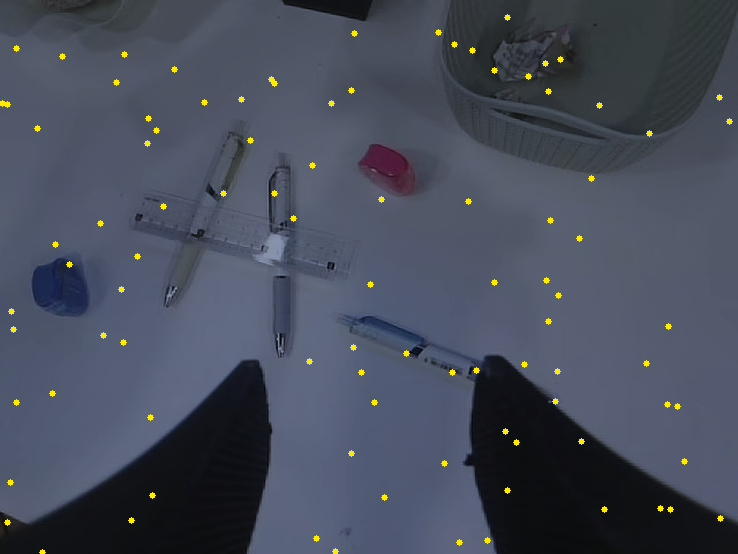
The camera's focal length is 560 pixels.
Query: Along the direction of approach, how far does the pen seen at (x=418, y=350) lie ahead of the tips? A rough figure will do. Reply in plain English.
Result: It's 21 cm.
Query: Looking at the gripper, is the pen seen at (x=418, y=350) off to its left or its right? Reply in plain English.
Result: Easy: right.
